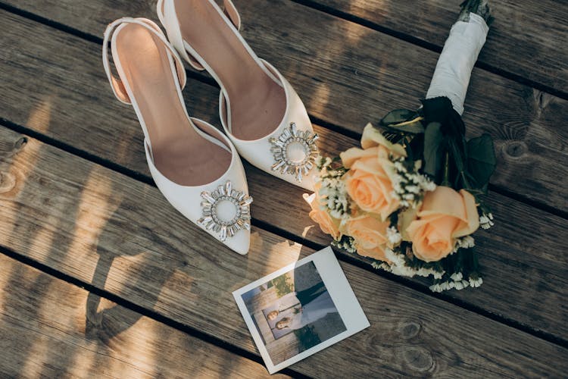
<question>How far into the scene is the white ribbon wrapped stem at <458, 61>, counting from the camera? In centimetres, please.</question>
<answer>66 centimetres.</answer>
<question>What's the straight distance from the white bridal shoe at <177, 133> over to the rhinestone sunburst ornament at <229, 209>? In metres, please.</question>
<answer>0.09 metres.</answer>
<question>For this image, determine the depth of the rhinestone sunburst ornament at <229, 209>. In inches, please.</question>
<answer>26 inches.</answer>
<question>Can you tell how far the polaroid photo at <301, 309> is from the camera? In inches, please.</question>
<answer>26 inches.</answer>
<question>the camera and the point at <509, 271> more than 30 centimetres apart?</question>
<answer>Yep.</answer>
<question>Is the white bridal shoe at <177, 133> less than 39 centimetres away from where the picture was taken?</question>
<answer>Nope.</answer>
